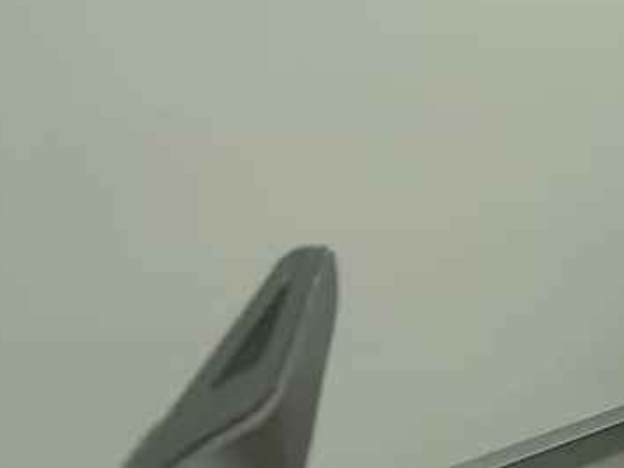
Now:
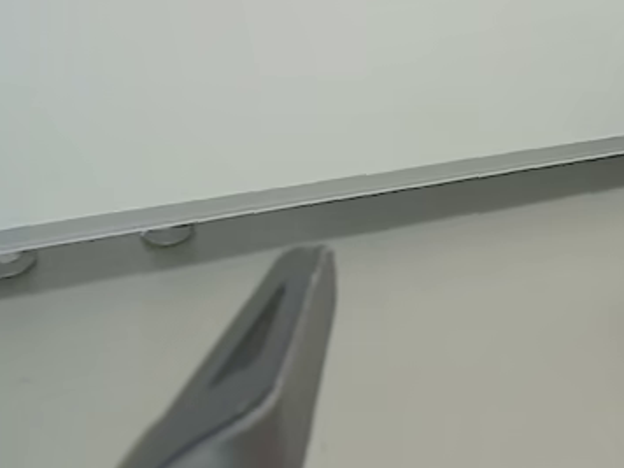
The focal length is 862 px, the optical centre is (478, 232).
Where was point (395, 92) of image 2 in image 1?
[371, 424]
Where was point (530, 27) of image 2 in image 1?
[481, 347]
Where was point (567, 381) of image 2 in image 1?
out of view
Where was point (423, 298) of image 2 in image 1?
out of view
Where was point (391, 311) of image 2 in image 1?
out of view
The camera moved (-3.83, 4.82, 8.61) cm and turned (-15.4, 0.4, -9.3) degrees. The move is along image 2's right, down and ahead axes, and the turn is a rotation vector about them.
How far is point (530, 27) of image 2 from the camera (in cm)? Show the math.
Match in image 1: (481, 347)
Lens distortion: small
Without the rotation = (481, 347) rotated by (15.4, -0.4, 9.3) degrees = (475, 113)
Shift in y = 113 - 27 = 86 px
Pixels from centre = 113 - 232 = -119 px
Depth = (focal length · move down - pixels from centre · move ahead) / shift = (862 · 4.82 - (-119) · 8.61) / 86 = (4154.84 - (-1024.59)) / 86 = 5179.43 / 86 = 60.2 cm
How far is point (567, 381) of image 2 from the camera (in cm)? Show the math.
Match in image 1: out of view, so can't triangulate
Depth by eye ≈ 61.3 cm
